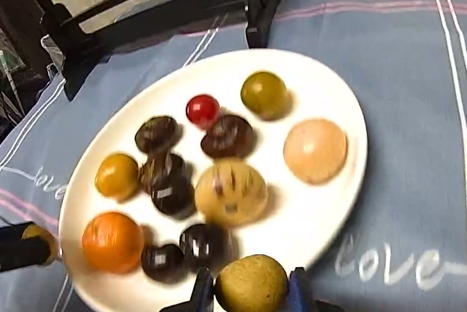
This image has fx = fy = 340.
The breadth of the large pale fruit at [316, 151] is about 4 centimeters.
Of the pair the large pale fruit at [316, 151] and the yellow-green round fruit at [253, 285], the one farther out is the large pale fruit.
The distance of the large pale fruit at [316, 151] from the yellow-green round fruit at [253, 285] is about 12 centimeters.
